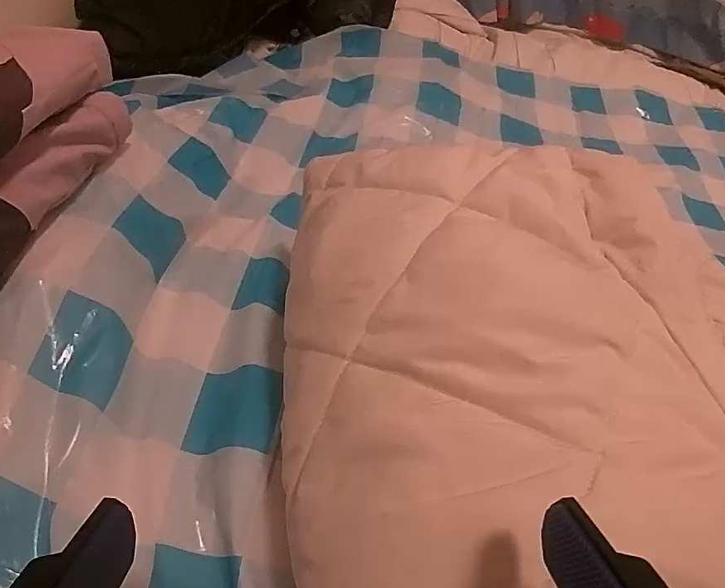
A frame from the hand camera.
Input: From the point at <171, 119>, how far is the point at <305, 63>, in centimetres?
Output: 27 centimetres.
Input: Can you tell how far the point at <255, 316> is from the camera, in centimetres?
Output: 35 centimetres.
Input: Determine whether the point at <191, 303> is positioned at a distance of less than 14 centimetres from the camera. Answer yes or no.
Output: No.
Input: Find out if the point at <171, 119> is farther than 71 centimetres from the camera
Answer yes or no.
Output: No.
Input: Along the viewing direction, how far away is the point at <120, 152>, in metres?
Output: 0.36 metres.
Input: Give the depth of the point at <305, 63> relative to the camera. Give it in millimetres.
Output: 649 millimetres.
